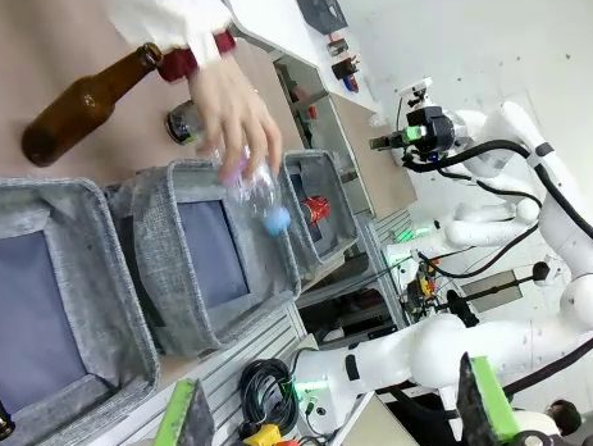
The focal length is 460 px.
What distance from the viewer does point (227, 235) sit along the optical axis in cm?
73.7

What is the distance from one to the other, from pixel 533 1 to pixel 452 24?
65.2cm

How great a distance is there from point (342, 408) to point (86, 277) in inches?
28.63

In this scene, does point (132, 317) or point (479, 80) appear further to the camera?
point (479, 80)

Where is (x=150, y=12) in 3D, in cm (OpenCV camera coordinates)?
(-15.5, -22.4, 44.1)

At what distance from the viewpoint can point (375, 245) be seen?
2.001 m

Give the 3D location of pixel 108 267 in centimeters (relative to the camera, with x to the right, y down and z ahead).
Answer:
(-19.1, 4.2, 44.3)

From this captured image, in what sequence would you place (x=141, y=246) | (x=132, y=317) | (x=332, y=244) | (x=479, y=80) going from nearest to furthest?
(x=132, y=317)
(x=141, y=246)
(x=332, y=244)
(x=479, y=80)

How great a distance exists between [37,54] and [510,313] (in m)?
3.638

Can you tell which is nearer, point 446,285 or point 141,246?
point 141,246

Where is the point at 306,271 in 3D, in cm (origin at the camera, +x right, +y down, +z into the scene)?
(1.8, 8.7, 84.2)

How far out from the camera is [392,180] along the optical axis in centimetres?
235.6

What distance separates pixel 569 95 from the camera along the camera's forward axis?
288.9 centimetres

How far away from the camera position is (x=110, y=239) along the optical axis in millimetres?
438

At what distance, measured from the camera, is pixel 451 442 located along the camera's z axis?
2.108 m

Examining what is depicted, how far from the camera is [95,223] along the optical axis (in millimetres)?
440

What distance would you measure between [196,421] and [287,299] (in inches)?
23.09

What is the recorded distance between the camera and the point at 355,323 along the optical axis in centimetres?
253.6

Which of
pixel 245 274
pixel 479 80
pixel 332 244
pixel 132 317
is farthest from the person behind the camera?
pixel 479 80

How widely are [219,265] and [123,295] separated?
26.1 centimetres

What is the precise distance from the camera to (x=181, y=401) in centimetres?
11.8

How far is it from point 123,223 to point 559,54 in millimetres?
3378

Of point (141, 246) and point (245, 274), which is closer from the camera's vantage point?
point (141, 246)
